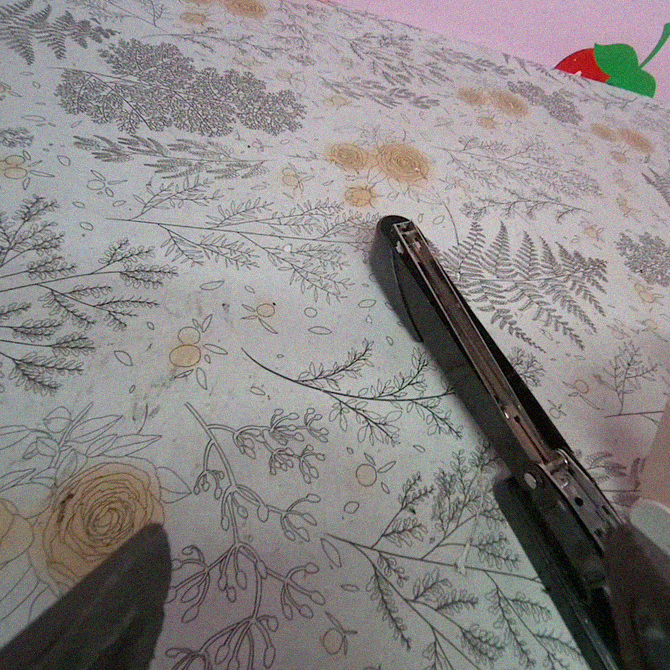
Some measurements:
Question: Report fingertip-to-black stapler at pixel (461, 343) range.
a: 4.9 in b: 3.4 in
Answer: a

